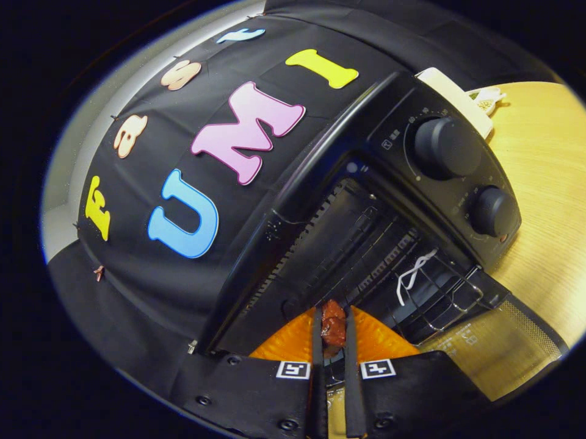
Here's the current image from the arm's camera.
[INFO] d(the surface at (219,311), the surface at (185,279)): 80.0 centimetres.
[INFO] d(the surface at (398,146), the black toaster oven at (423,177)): 2.2 centimetres.
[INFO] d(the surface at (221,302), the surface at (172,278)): 84.8 centimetres.
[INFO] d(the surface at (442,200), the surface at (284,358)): 12.0 centimetres.
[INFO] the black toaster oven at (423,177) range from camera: 7.9 centimetres.
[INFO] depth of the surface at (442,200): 8.2 centimetres.
